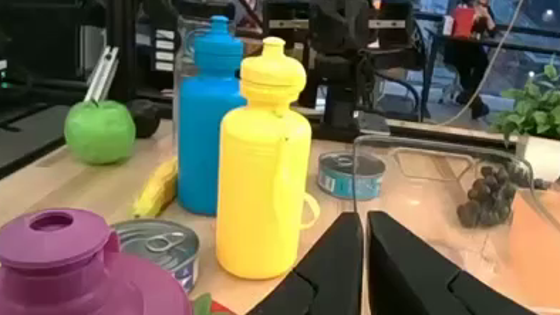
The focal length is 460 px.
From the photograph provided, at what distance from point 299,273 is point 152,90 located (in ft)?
2.565

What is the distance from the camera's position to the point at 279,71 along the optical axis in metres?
0.342

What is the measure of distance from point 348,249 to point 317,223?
0.414m

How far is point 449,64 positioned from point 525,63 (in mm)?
712

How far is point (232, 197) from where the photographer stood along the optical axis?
1.223 ft

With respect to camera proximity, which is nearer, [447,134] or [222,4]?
[222,4]

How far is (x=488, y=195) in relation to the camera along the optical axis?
528 millimetres

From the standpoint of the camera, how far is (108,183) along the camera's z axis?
544mm

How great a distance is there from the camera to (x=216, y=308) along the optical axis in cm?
27.1

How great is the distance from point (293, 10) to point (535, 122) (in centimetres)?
38.5

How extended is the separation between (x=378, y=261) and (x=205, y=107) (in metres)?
0.380

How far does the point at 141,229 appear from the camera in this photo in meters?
0.399

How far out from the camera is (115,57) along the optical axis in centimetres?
75.2

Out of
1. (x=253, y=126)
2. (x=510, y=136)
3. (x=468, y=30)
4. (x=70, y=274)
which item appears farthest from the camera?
(x=468, y=30)

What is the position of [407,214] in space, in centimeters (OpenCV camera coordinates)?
(14.9, 6.7, 52.7)

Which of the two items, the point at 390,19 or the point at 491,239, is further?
the point at 390,19

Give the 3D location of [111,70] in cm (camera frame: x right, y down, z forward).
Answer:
(-25.8, -13.5, 74.6)

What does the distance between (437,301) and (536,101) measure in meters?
0.688

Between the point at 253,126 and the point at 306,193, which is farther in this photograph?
the point at 306,193

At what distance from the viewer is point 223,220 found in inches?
15.26

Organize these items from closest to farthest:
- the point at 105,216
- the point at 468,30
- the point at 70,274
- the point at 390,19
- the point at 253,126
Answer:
the point at 70,274, the point at 253,126, the point at 105,216, the point at 390,19, the point at 468,30

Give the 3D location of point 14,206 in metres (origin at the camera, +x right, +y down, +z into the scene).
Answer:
(-0.258, 0.048, 0.480)

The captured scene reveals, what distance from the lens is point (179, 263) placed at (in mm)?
361
